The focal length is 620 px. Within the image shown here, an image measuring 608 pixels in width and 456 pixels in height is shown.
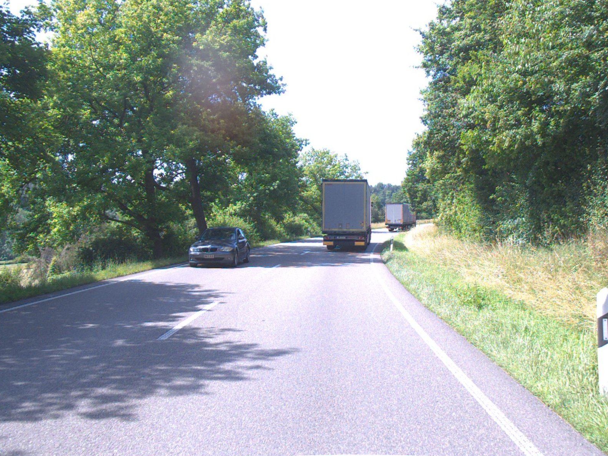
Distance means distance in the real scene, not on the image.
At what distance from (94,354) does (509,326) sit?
519 cm

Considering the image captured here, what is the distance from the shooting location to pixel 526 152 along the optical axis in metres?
18.5

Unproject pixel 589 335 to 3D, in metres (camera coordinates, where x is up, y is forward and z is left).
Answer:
(-1.35, 8.07, -3.76)

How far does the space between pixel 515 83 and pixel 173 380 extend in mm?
14009

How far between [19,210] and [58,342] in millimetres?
22528

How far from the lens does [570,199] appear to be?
17.2 metres

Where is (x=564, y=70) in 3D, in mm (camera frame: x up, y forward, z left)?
(3233, 13201, -5629)

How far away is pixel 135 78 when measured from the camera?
24.2 m

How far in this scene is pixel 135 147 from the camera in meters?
25.2

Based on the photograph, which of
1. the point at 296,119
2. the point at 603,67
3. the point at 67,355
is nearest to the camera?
the point at 67,355

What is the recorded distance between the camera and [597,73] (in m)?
13.1

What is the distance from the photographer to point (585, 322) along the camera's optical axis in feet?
31.4

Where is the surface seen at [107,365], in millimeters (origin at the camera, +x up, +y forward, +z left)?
(-1443, 6948, 2153)

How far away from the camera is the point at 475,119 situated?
786 inches

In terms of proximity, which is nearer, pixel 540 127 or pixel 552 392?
pixel 552 392

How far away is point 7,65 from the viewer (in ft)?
43.3

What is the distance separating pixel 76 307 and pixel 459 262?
1294cm

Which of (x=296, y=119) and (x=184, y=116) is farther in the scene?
(x=296, y=119)

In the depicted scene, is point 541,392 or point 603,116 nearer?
point 541,392

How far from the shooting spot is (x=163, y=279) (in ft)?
58.9

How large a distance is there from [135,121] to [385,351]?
933 inches

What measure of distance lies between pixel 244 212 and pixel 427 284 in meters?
40.4

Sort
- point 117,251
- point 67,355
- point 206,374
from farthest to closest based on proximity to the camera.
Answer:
point 117,251, point 67,355, point 206,374
